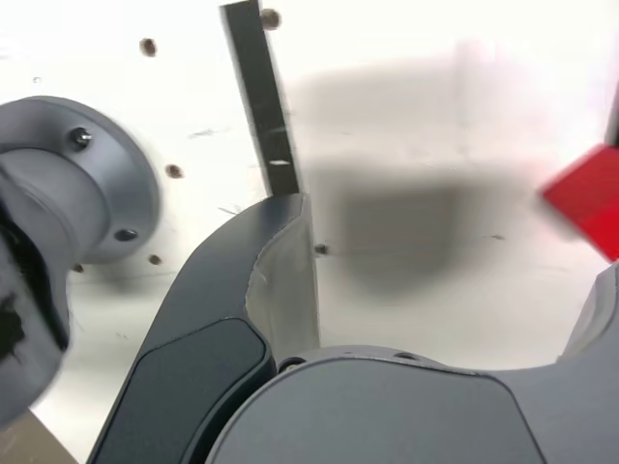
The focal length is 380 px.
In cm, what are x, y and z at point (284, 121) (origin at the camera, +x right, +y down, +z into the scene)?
(-1.2, -6.1, 20.5)

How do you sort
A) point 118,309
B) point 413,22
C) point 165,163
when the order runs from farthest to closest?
point 118,309
point 165,163
point 413,22

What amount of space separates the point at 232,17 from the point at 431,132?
0.118 meters

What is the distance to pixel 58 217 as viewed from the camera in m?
0.176

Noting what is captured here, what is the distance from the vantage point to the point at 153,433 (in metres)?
0.058

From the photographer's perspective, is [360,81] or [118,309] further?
[118,309]

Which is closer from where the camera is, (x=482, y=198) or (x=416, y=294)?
(x=482, y=198)

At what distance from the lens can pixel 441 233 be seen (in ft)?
0.783

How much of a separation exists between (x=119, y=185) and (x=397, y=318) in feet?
0.675

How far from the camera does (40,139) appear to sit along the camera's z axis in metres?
0.195

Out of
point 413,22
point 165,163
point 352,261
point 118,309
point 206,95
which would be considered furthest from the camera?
point 118,309

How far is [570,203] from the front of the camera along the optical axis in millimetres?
200

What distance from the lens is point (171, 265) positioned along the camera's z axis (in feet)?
0.856

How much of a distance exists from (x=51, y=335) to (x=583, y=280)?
313mm

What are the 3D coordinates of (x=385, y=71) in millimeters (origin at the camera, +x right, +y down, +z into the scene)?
(40, -82, 190)

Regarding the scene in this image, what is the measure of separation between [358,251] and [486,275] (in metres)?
0.090

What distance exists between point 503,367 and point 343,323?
138 mm

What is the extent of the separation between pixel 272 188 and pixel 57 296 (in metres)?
0.122

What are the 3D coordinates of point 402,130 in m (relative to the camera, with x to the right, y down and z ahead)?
(0.053, -0.056, 0.206)

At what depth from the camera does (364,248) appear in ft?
0.812

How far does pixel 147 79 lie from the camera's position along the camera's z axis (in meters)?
0.197

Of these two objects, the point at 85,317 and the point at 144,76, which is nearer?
the point at 144,76

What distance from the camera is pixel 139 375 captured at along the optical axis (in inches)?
2.64
